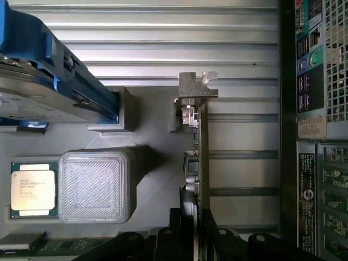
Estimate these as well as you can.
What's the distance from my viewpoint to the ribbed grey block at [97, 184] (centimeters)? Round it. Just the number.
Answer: 8
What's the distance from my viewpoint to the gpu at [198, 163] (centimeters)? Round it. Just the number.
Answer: 14
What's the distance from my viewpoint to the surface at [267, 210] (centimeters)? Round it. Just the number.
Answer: 22
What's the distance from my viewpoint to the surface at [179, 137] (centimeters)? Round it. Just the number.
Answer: 22
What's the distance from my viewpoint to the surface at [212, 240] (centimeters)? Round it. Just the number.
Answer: 10
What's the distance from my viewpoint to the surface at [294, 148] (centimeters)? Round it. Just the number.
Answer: 21
